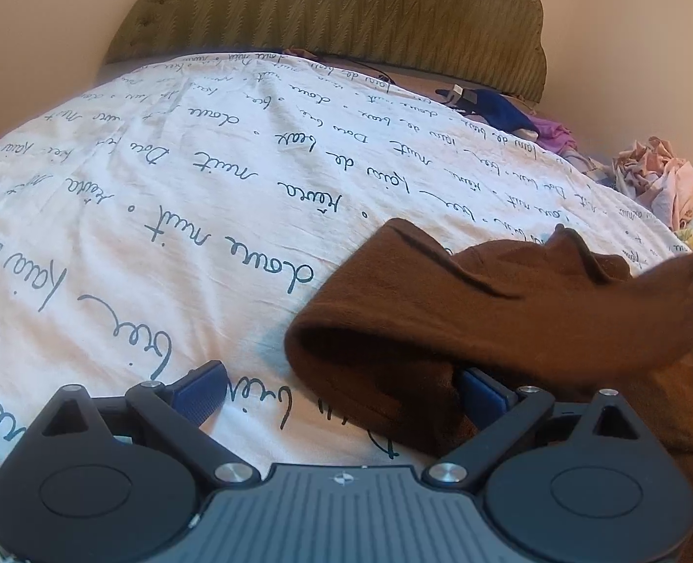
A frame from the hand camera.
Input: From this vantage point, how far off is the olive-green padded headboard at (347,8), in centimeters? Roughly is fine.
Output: roughly 77 cm
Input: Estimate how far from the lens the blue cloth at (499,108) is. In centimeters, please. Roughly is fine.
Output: roughly 85 cm
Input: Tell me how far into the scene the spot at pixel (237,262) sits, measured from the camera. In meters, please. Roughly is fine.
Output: roughly 0.18 m
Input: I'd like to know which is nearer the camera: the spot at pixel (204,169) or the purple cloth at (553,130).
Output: the spot at pixel (204,169)
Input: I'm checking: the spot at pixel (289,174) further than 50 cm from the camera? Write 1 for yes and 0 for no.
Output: 0
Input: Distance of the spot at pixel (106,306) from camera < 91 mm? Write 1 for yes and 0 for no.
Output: 0
